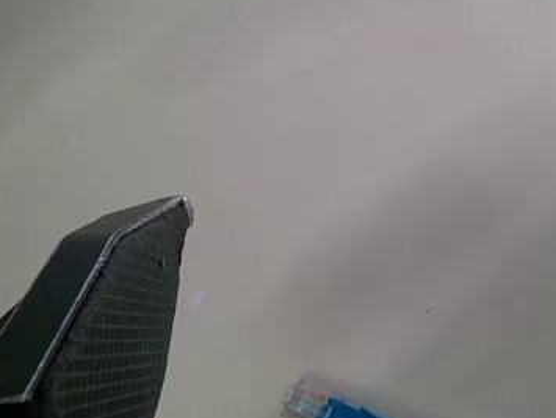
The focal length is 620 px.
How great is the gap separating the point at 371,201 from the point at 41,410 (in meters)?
0.14

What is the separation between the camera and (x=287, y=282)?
0.597ft

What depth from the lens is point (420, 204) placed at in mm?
180

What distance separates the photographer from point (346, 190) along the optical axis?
0.19 meters

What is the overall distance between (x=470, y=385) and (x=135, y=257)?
0.10m

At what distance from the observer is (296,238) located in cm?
18.9

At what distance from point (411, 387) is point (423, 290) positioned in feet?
0.09

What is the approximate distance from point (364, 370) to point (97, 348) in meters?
0.10

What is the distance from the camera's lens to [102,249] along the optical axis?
0.08 metres

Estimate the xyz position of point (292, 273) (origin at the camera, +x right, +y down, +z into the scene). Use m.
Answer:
(0.005, 0.019, 0.183)

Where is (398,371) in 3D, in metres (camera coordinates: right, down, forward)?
(0.031, 0.042, 0.159)

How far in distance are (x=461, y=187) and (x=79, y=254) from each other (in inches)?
5.01

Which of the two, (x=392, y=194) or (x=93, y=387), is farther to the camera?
(x=392, y=194)

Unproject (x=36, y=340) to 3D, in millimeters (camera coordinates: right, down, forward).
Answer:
(-24, 13, 66)

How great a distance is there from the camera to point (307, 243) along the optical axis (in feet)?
0.61

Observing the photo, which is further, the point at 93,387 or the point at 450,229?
the point at 450,229

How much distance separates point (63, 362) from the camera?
65 mm

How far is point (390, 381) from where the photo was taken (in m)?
0.16

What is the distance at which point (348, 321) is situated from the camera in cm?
17.0
